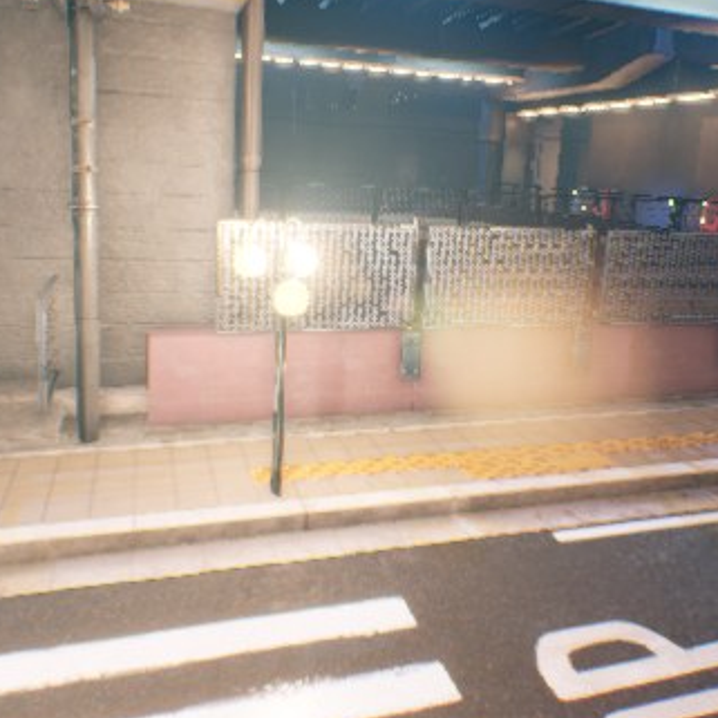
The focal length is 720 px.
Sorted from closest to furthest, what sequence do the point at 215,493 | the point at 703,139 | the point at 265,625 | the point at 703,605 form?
the point at 265,625, the point at 703,605, the point at 215,493, the point at 703,139

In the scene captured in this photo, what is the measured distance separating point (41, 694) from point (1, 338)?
5.26m

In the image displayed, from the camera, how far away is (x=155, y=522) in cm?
593

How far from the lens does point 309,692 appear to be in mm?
4486

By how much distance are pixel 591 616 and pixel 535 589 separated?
1.49 feet

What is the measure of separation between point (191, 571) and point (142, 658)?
3.19 ft

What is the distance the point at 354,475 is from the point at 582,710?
3.03 m

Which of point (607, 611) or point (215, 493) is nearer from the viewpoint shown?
point (607, 611)

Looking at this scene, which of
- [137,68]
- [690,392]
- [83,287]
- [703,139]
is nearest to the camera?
[83,287]

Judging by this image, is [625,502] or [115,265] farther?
[115,265]

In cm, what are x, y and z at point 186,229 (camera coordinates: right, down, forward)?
(-212, -164, 878)

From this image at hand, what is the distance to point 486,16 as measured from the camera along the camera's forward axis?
29.0 metres

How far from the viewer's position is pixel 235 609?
17.2 feet

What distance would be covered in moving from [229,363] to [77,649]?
359 cm

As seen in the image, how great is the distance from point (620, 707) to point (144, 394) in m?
5.71

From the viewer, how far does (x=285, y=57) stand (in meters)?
33.2

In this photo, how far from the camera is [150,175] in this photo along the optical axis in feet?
27.8

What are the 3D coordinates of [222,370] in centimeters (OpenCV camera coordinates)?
(-147, 8, 785)

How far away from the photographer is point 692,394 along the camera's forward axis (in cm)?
976

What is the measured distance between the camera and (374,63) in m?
34.3

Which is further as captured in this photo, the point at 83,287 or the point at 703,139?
the point at 703,139

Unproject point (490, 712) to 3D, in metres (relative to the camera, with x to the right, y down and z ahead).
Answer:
(0.78, 2.04, 4.38)

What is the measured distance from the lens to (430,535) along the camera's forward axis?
630cm
